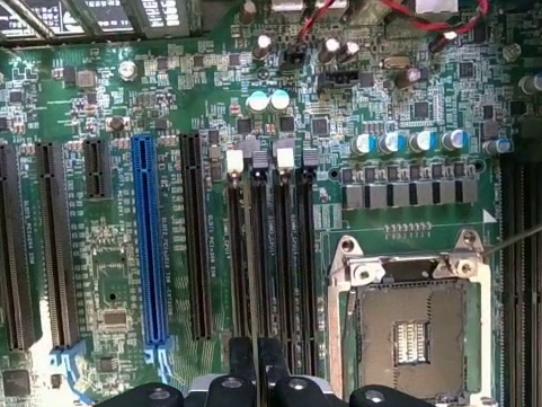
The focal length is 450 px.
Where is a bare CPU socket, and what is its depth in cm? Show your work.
Location: (412, 329)
Endpoints: (360, 340), (462, 340)
Size in the image = 462 - 360 = 102 px
Real size ~ 4.8 cm
Distance from the camera = focal length * real size / size in the image = 450 * 4.8 / 102 = 21.2 cm
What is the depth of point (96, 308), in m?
0.202
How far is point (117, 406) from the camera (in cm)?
9.7
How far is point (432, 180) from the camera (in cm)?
19.9
